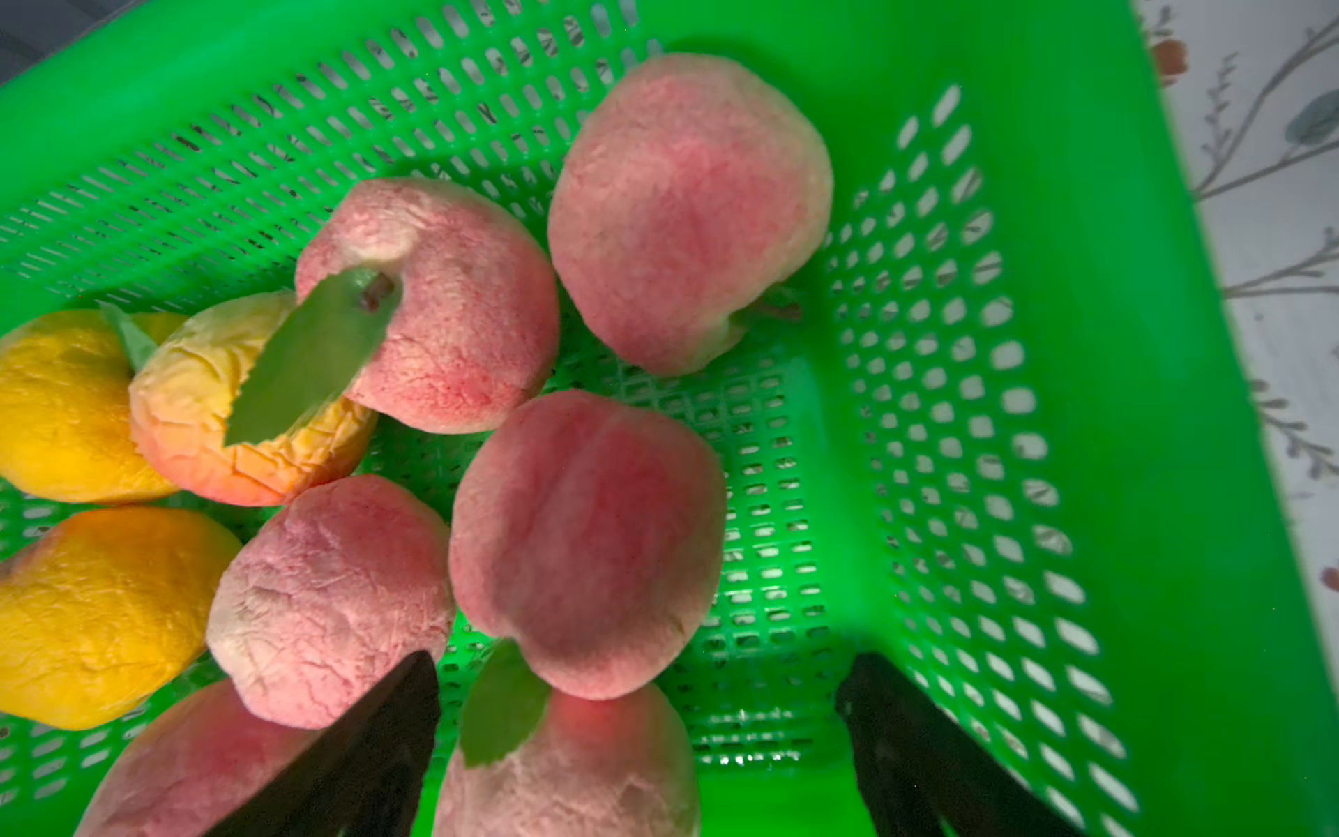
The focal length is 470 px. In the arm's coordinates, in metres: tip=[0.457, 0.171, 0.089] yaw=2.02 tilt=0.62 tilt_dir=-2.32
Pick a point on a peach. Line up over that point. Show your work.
Peach: pixel (597, 582)
Where the gripper would land: (656, 671)
Gap right in the image ≈ -0.011 m
Gap up in the image ≈ 0.018 m
Image right, in the arm's axes = (cos(yaw), sin(yaw)) = (cos(2.02), sin(2.02)) = (-0.434, 0.901)
Image up, in the arm's axes = (-sin(yaw), cos(yaw)) = (-0.901, -0.434)
Move = gap right · image right + gap up · image up = -0.011 · (-0.434, 0.901) + 0.018 · (-0.901, -0.434) = (-0.011, -0.018) m
Goal = tip + move = (0.457, 0.171) + (-0.011, -0.018) = (0.446, 0.153) m
Distance to move = √((-0.011)² + (-0.018)²) = 0.021 m
Lined up to begin with (within 0.02 m)? 0.021 ≥ 0.02, so no
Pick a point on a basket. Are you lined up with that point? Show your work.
Basket: pixel (1006, 507)
Where the gripper would land: (656, 671)
Gap right in the image ≈ 0.071 m
Gap up in the image ≈ 0.032 m
Image right, in the arm's axes = (cos(yaw), sin(yaw)) = (cos(2.02), sin(2.02)) = (-0.434, 0.901)
Image up, in the arm's axes = (-sin(yaw), cos(yaw)) = (-0.901, -0.434)
Move = gap right · image right + gap up · image up = 0.071 · (-0.434, 0.901) + 0.032 · (-0.901, -0.434) = (-0.060, 0.050) m
Goal = tip + move = (0.457, 0.171) + (-0.060, 0.050) = (0.397, 0.221) m
Distance to move = √((-0.060)² + 0.050²) = 0.078 m
Lined up (within 0.02 m)? 0.078 ≥ 0.02, so no
